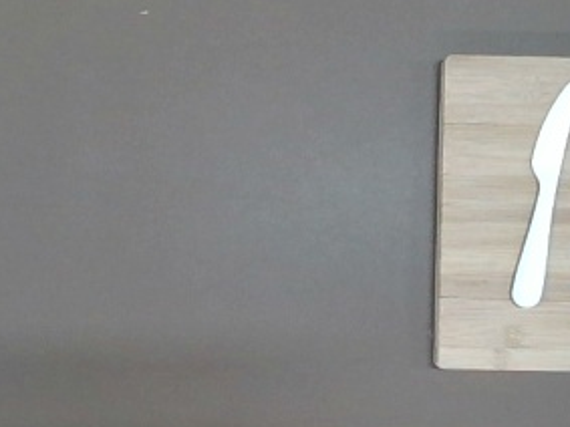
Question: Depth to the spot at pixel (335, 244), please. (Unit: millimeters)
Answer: 602 mm.

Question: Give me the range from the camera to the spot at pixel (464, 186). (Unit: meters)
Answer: 0.593 m.

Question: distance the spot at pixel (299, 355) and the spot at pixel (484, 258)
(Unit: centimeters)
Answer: 15.9 cm.

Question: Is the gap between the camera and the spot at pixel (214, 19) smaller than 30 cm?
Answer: No.

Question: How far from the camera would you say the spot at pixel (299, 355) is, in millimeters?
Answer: 597 mm.

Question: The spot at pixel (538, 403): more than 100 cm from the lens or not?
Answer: No.

